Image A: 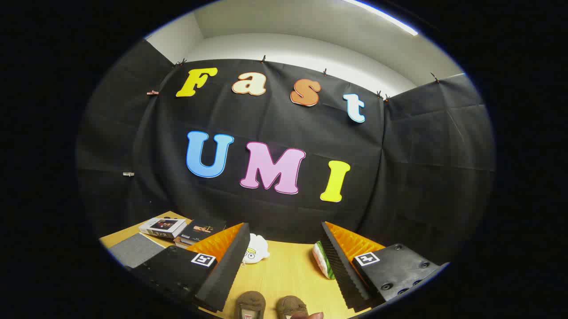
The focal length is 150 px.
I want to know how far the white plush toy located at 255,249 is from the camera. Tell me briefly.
Depth: 50.3 cm.
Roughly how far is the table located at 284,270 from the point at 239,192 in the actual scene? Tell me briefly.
Best guess: 55.8 cm.
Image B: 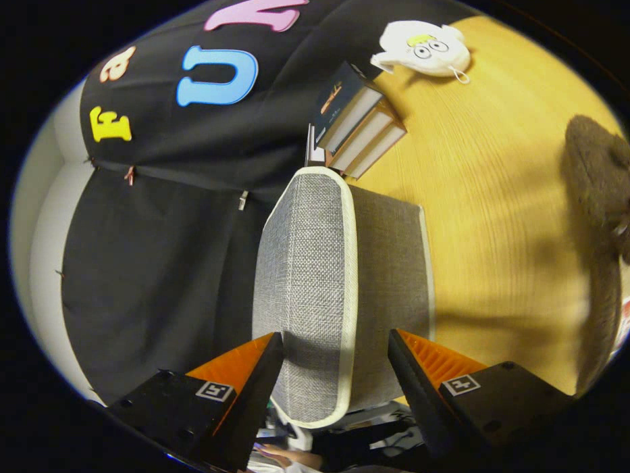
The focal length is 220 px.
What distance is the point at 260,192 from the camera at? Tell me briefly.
The point at 260,192 sits about 114.2 cm away.
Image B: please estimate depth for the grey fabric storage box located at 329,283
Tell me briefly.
15.3 cm.
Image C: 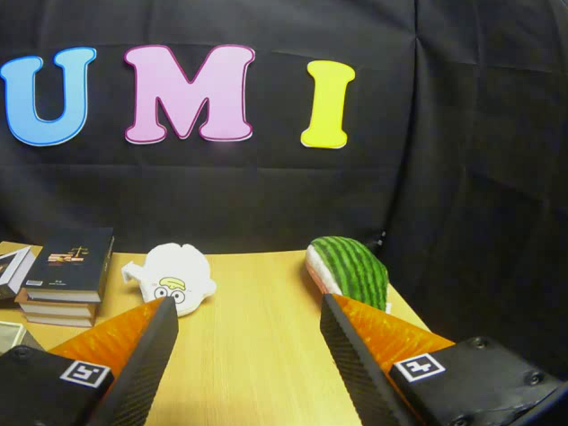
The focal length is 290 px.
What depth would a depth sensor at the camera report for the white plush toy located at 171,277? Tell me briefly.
It's roughly 52.9 cm from the lens.
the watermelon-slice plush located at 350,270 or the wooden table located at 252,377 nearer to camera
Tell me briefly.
Should be the wooden table.
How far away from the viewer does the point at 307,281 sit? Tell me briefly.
The camera is 69.7 cm from the point at 307,281.
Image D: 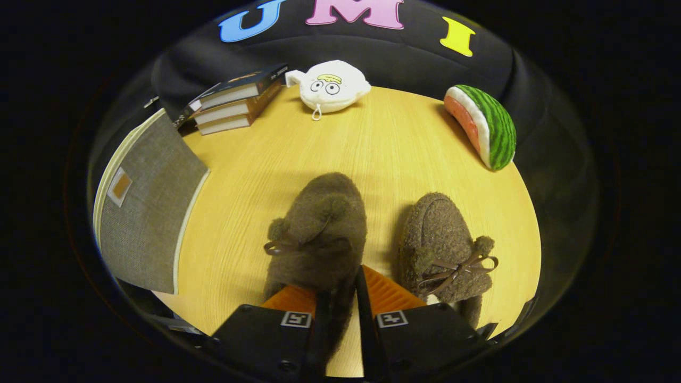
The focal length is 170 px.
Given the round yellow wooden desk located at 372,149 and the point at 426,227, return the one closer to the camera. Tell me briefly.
It's the point at 426,227.
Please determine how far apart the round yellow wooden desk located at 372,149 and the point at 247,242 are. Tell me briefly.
Approximately 25.2 cm.
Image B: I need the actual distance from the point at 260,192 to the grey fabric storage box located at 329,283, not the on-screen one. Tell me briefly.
They're about 107.9 cm apart.
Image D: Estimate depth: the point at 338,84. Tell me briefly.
Estimated at 28.5 cm.
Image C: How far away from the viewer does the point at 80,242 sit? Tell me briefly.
It's about 55.8 cm away.
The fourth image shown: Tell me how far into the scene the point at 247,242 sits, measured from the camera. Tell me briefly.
Around 19.2 cm.
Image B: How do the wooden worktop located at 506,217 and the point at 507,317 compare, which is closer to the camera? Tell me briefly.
The closer one is the point at 507,317.
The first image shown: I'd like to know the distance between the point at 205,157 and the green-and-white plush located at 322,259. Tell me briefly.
The distance is about 89.0 cm.
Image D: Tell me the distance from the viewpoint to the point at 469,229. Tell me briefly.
Close to 20.6 cm.
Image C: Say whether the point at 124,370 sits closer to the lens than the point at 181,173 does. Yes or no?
yes
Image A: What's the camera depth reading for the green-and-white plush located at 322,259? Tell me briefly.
I'd estimate 46.3 cm.
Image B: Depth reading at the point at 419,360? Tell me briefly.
Estimated at 9.2 cm.
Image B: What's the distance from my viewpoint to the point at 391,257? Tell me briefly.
Maybe 21.4 cm.
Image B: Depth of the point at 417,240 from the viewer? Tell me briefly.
Close to 24.6 cm.
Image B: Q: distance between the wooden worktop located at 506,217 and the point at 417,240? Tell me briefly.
That's roughly 11.3 cm.
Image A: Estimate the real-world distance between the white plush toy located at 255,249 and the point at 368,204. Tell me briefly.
About 86.7 cm, straight-line.
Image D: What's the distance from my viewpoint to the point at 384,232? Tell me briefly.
It's roughly 20.4 cm from the lens.
